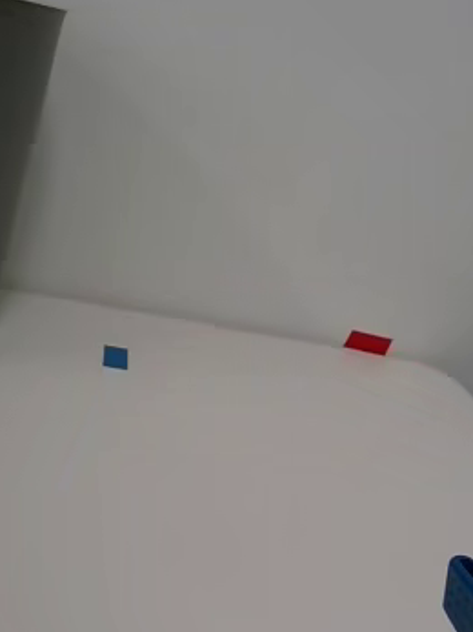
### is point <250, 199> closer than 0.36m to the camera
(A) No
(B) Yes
(A) No

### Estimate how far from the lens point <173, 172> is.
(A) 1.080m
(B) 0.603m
(B) 0.603m

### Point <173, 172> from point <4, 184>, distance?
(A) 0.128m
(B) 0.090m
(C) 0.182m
(C) 0.182m

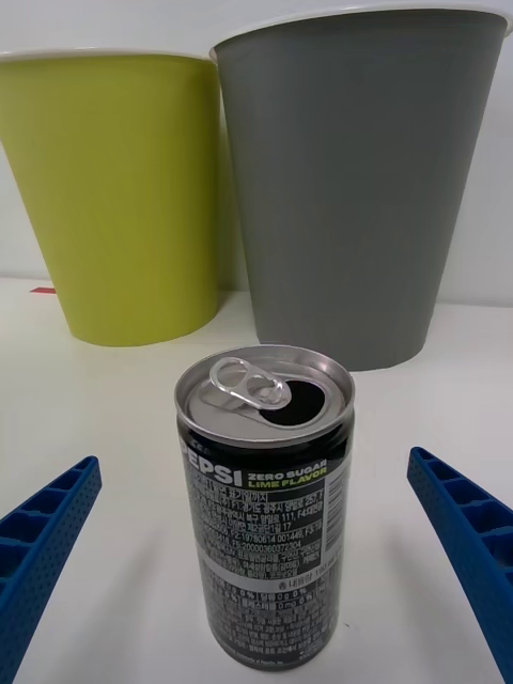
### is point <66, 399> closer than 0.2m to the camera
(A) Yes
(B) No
(B) No

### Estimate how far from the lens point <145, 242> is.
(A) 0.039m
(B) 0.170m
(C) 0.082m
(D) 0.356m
(D) 0.356m

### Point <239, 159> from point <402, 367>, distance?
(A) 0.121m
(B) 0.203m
(B) 0.203m

